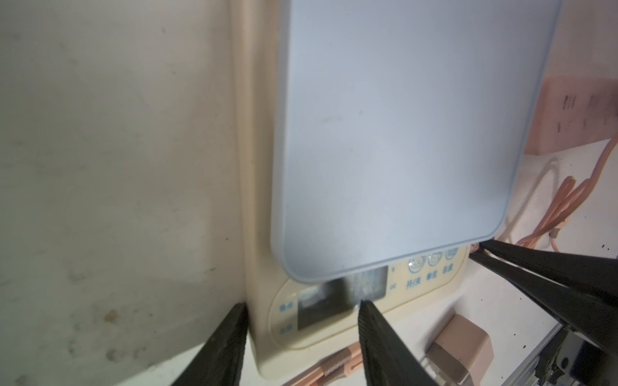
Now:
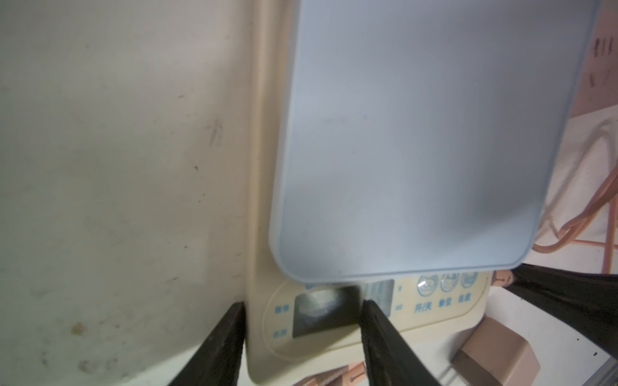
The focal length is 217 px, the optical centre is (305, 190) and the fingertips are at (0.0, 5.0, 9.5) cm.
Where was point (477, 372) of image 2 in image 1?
[447, 361]
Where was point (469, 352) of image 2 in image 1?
[442, 343]
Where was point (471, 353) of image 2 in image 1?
[443, 345]
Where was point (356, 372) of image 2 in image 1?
[355, 361]
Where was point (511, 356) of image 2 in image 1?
[475, 347]
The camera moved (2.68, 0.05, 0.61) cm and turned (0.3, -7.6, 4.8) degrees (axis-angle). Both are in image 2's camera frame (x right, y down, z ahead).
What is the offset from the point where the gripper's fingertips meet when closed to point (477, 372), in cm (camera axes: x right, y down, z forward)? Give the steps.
Same point in image 1: (447, 361)
Lens distortion: small
Without the rotation = (447, 361) rotated by (-0.3, 7.6, -4.8) degrees = (509, 367)
Parallax in x = 509 − 477 = 32 px
Pixels from centre = 509 − 305 = 204 px
Depth = (focal length × move right − pixels from centre × move ahead) / parallax = (217 × 2.68 − 204 × 0.61) / 32 = (581.56 − 124.44) / 32 = 457.12 / 32 = 14.3 cm
Right of the camera ≈ 11.4 cm
Down from the camera ≈ 11.3 cm
From the fingertips = (right, down, depth) − fingertips = (11.4, 11.3, 14.3) − (0.0, 5.0, 9.5) = (11.4, 6.3, 4.8) cm
Between the fingers? no
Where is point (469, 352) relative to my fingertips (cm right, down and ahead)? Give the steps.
Same point in image 1: (442, 343)
Lens distortion: small
Without the rotation = (442, 343) rotated by (-0.3, 7.6, -4.8) degrees = (501, 347)
Parallax in x = 501 − 469 = 32 px
Pixels from centre = 501 − 305 = 196 px
Depth = (focal length × move right − pixels from centre × move ahead) / parallax = (217 × 2.68 − 196 × 0.61) / 32 = (581.56 − 119.56) / 32 = 462 / 32 = 14.4 cm
Right of the camera ≈ 10.9 cm
Down from the camera ≈ 10.1 cm
From the fingertips = (right, down, depth) − fingertips = (10.9, 10.1, 14.4) − (0.0, 5.0, 9.5) = (10.9, 5.1, 4.9) cm
Between the fingers? no
